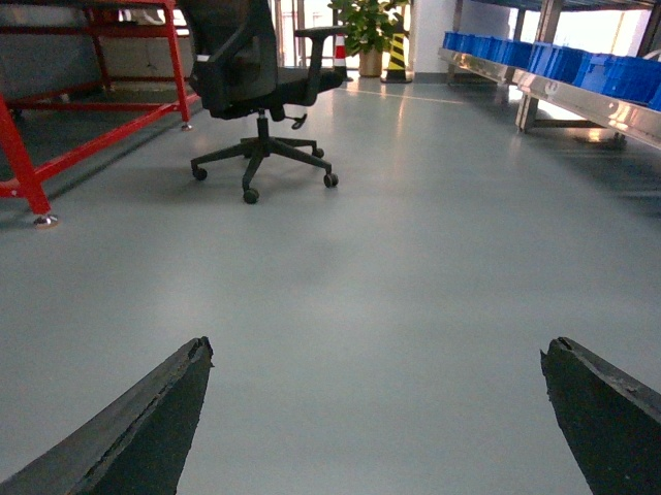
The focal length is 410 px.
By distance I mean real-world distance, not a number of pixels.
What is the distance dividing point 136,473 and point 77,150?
2027 millimetres

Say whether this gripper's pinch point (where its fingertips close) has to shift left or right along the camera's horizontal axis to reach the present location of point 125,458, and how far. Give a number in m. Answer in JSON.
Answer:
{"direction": "left", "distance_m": 0.046}

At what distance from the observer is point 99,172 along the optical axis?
1.924 meters

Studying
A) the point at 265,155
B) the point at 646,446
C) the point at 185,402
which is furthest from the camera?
the point at 265,155

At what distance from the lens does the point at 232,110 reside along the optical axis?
160.6 centimetres

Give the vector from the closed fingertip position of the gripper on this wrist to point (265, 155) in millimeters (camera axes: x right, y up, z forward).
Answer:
(-329, 476, 1735)

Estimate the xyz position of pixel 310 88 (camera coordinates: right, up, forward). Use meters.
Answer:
(-0.105, 0.647, 1.573)

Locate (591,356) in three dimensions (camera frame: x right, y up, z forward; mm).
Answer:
(54, -21, 87)

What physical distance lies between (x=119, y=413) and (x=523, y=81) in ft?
8.571

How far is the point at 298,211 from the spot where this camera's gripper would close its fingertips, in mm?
1463

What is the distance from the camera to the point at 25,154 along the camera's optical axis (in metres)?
1.344

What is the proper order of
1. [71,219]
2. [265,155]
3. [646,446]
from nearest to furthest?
[646,446] < [71,219] < [265,155]

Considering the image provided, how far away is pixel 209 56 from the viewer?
1.473m

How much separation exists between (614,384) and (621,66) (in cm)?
193.8

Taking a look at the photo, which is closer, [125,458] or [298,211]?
[125,458]

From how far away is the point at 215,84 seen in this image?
1477 mm

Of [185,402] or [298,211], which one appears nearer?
[185,402]

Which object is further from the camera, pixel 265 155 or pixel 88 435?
pixel 265 155

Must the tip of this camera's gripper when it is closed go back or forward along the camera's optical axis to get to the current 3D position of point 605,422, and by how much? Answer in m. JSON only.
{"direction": "back", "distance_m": 0.024}

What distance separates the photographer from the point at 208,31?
4.996 feet

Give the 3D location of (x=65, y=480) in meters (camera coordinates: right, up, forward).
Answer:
(-0.041, -0.034, 0.062)

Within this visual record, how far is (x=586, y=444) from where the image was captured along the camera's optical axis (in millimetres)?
84

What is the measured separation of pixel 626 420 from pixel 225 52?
5.242ft

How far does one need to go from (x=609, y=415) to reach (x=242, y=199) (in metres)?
1.652

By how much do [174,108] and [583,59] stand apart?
7.261 feet

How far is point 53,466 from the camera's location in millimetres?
65

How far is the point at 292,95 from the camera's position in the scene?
156.3 centimetres
